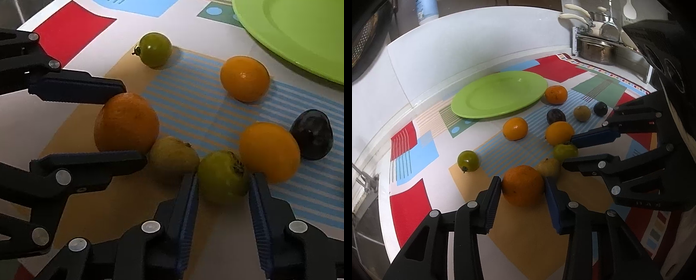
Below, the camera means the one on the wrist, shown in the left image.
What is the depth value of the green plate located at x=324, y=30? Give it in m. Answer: Looks like 0.203 m.
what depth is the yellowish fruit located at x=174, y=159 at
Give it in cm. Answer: Roughly 12.9 cm from the viewpoint.
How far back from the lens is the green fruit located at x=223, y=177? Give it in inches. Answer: I'd estimate 4.7 in.
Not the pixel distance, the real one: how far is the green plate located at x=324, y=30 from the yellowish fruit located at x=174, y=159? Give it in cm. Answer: It's about 21.2 cm.
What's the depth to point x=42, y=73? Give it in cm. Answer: Point x=42, y=73 sits about 12.2 cm away.
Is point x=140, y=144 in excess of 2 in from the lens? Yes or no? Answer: Yes
